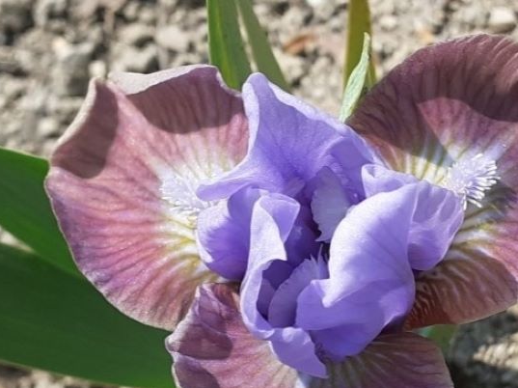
(1) teleop here, will the light purple flower center fit between the pads at 2 centimetres open? Write 1 for yes and 0 for no.
Solution: 0
(2) I want to know how far the light purple flower center is from the camera.
Solution: 22.4 centimetres
